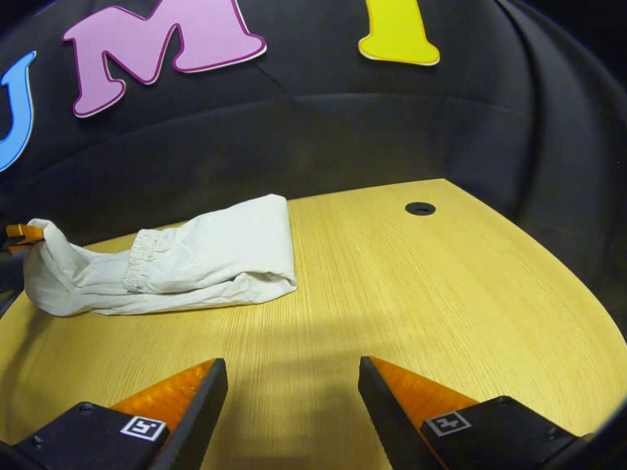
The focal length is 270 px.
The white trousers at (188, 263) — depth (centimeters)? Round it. Somewhere near 31 centimeters.
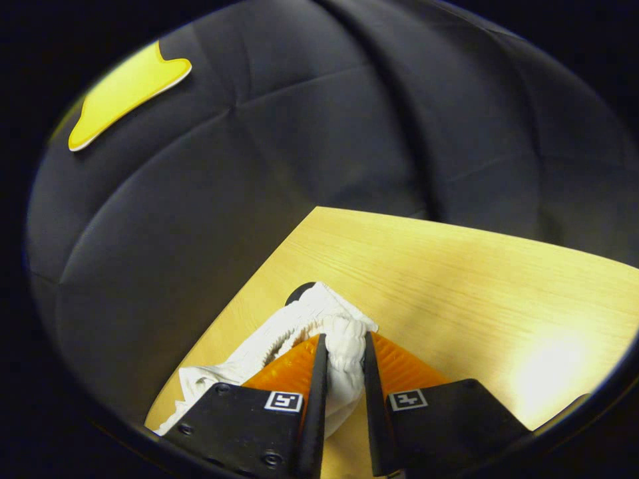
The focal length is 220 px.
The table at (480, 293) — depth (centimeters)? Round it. Somewhere near 14 centimeters.
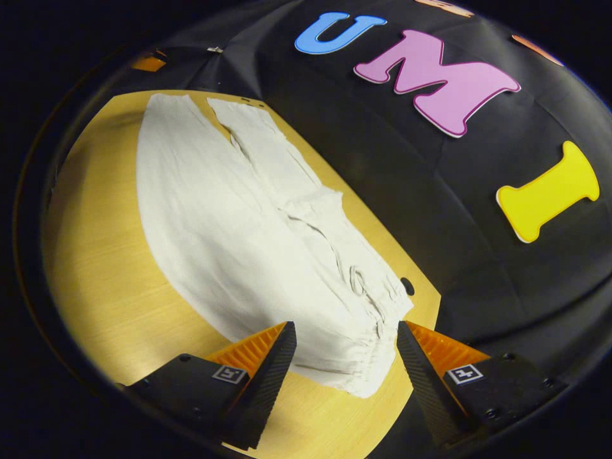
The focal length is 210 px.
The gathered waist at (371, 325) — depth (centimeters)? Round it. Somewhere near 27 centimeters.
